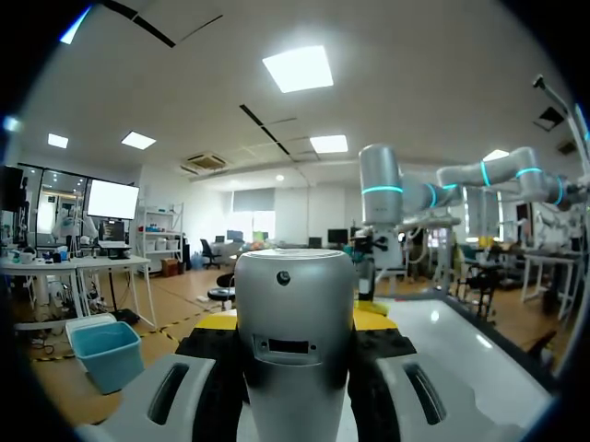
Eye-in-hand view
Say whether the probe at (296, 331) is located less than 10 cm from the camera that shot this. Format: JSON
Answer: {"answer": true}
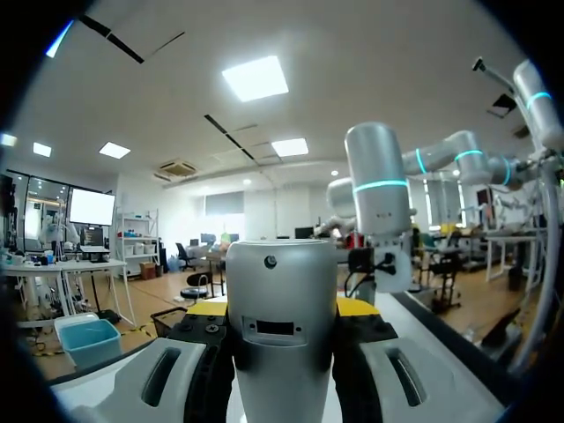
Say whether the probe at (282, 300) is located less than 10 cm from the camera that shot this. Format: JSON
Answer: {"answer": true}
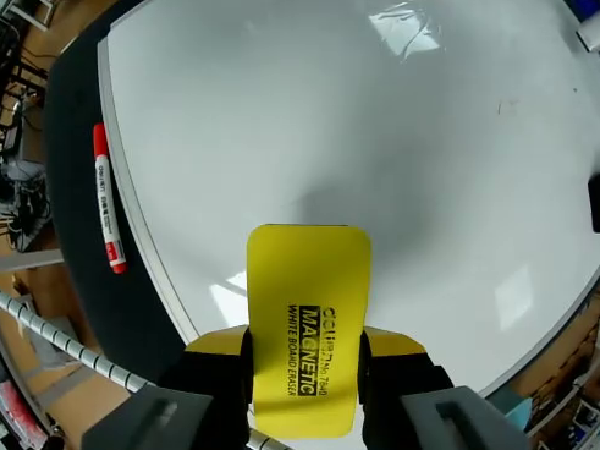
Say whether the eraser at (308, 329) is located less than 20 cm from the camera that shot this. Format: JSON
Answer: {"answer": true}
